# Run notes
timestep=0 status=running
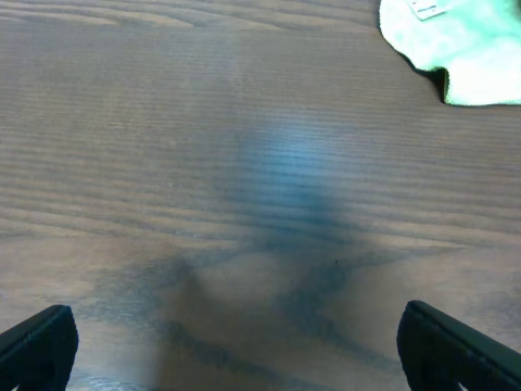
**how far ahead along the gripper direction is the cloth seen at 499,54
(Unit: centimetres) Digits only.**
21.9

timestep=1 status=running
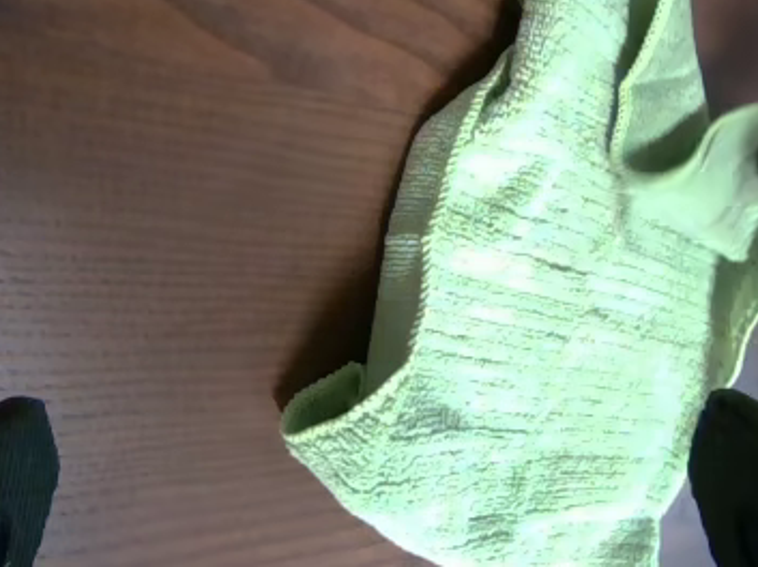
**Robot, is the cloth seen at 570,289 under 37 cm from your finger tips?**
yes

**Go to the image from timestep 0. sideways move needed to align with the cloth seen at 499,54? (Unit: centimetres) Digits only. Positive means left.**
-20.8

